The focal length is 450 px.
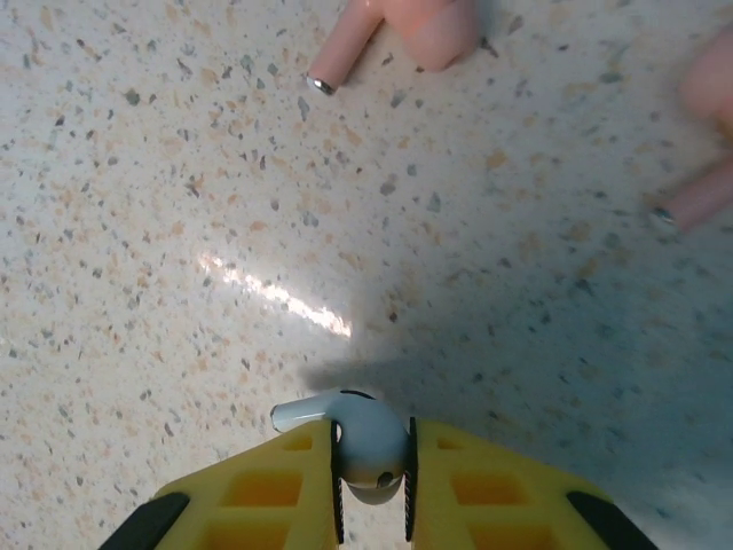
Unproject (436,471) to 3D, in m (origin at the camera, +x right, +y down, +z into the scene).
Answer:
(0.011, 0.029, 0.069)

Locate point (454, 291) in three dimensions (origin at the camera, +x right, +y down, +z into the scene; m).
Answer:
(0.017, 0.002, 0.091)

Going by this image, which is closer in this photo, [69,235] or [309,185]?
[309,185]

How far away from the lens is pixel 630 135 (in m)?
0.075

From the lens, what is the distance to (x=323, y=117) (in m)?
0.090

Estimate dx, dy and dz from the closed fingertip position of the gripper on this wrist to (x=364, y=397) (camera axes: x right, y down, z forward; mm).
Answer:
(-2, -9, 5)

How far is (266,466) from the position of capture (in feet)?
0.233

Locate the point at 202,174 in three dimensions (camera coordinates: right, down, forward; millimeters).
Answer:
(-37, -24, 101)

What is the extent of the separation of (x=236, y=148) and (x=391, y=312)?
0.160ft

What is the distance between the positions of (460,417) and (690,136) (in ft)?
0.222

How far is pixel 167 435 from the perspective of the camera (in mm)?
126

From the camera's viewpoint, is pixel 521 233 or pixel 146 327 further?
pixel 146 327

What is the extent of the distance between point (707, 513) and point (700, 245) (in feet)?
0.179

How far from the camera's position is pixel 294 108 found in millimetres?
91

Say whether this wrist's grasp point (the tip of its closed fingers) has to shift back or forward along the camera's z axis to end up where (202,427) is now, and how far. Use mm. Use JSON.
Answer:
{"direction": "forward", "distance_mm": 28}

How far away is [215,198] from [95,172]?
0.113 ft

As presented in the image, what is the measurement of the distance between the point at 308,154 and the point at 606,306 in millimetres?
65

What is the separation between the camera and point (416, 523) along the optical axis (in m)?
0.071

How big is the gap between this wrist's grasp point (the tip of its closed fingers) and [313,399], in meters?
0.018

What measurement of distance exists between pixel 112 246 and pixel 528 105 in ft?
0.335

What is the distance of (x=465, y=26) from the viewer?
0.233ft

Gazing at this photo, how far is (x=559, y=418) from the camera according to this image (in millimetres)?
92

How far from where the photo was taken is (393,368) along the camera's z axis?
0.327 ft

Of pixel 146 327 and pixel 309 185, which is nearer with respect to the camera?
pixel 309 185

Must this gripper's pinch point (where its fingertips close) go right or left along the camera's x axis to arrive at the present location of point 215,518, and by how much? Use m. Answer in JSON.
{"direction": "left", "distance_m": 0.021}
